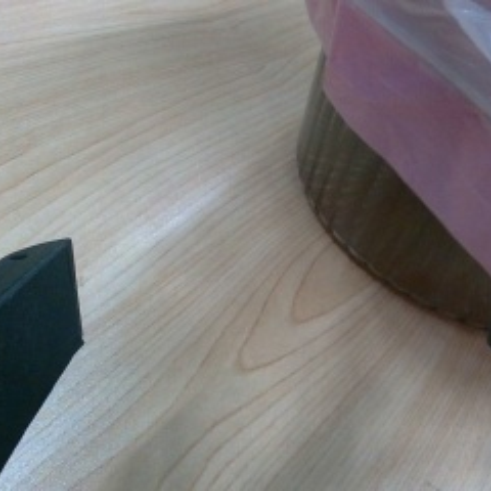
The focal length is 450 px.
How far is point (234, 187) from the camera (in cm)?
20.2
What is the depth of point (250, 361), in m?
0.15
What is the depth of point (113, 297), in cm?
15.3
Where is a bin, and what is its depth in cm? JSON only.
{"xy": [383, 232], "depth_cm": 16.7}
